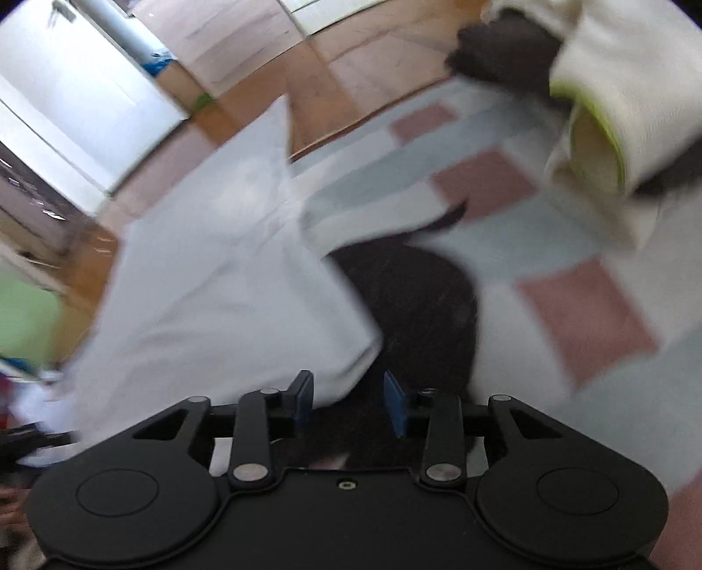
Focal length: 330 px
> Straight-line distance, the black garment seen at column 421, row 298 to the point at column 477, row 168?
About 5.0 inches, straight-line.
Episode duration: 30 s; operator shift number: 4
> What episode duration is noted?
30 s
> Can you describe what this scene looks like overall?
The view is tilted and shows an indoor room with a patterned surface of pale, grey-blue and reddish patches. A plain whitish sheet-like item and a dark item lie on it, with a cream item and more dark material at the upper right. Brown flooring and a white door-like panel are in the background, and a black gripper is at the bottom.
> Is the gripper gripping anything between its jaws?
No, the jaws are open and don't appear to be gripping anything.
> In this picture, how far from the camera is the black garment seen at column 421, row 298?
It's about 7.7 inches away.
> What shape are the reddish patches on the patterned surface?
They look like squares or four-sided blocks.
